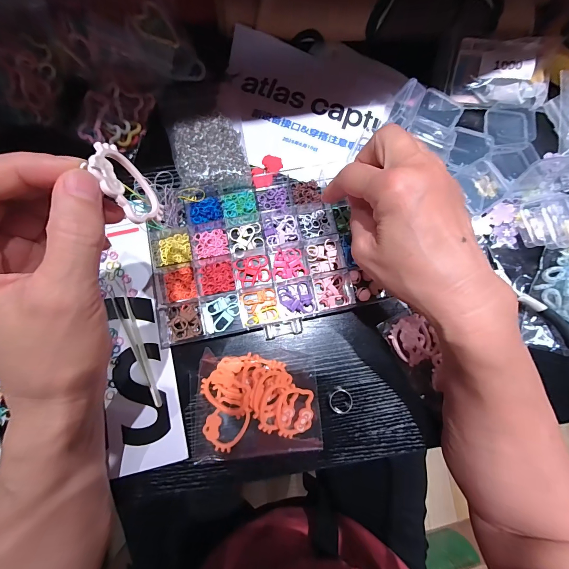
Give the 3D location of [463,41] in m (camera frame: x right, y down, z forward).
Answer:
(0.188, -0.254, 0.314)

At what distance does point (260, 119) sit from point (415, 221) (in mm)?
223

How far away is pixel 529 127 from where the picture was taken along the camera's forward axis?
318mm

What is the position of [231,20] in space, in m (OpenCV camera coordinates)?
(-0.054, -0.270, 0.308)

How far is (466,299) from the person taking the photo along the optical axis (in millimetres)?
179

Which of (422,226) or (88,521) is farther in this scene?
(88,521)

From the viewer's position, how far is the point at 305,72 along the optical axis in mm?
327

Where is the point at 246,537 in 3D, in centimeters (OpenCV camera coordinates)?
(-5.1, 34.2, 40.0)

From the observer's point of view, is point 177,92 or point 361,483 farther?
point 361,483

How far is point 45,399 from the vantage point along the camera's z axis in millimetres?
149

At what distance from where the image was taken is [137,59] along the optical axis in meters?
0.296

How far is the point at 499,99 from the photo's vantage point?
31.6 centimetres

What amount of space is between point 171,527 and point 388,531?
332 millimetres

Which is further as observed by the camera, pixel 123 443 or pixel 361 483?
pixel 361 483

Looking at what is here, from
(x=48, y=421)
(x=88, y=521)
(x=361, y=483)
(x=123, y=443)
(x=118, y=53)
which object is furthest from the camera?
(x=361, y=483)

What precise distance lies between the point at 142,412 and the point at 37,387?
0.132 meters

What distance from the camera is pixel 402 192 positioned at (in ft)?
0.581

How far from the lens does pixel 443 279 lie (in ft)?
0.590

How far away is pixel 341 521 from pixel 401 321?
334mm

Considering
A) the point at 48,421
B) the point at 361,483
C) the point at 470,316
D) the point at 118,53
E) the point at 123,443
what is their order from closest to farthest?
the point at 48,421 < the point at 470,316 < the point at 123,443 < the point at 118,53 < the point at 361,483

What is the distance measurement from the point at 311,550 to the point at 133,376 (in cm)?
30.8

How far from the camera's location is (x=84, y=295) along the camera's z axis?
0.137m

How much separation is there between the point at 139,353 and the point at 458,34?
0.445 meters
